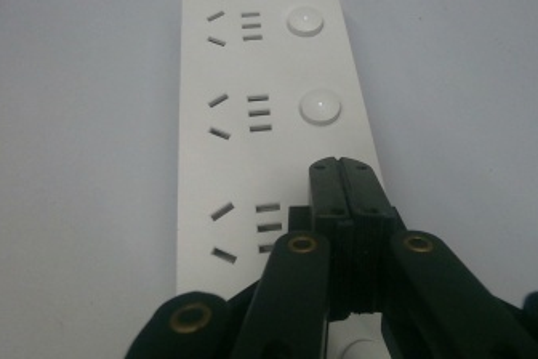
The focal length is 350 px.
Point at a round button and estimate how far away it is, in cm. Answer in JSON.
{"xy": [321, 106], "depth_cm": 12.6}
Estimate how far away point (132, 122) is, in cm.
15.8
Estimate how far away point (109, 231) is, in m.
0.14
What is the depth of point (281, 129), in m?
0.12
